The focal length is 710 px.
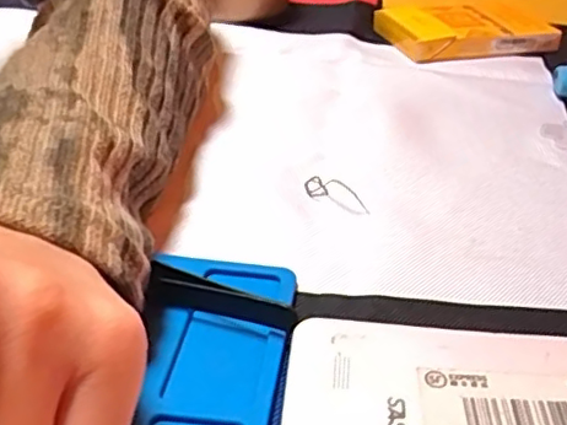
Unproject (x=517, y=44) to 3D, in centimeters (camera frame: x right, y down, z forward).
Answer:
(14.2, -10.1, 43.3)

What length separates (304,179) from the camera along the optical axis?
0.295 meters

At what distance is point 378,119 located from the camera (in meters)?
0.346

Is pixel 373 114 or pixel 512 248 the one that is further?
pixel 373 114

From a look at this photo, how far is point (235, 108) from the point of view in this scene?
0.351 metres

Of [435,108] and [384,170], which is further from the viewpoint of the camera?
[435,108]

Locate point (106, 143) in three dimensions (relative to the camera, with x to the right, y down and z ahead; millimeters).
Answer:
(-53, -20, 222)

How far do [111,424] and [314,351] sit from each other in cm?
7.2

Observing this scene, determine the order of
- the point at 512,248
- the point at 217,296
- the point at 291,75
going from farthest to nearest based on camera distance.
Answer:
the point at 291,75, the point at 512,248, the point at 217,296

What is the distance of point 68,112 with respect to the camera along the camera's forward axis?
0.734ft

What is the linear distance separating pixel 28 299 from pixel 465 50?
349mm

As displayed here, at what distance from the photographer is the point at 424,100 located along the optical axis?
14.46 inches

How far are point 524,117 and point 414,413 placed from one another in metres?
0.232

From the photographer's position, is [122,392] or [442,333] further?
[442,333]

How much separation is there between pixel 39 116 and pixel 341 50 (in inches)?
9.47

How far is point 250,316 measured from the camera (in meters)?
0.210

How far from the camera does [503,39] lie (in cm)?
43.0

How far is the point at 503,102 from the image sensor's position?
37.9 centimetres

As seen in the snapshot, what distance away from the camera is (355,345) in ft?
0.639

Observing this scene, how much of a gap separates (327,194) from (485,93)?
0.149 m

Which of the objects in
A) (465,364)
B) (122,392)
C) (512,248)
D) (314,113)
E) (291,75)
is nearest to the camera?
(122,392)

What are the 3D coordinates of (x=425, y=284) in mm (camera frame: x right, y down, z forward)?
(48, 24, 236)

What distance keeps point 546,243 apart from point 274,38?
0.723 ft
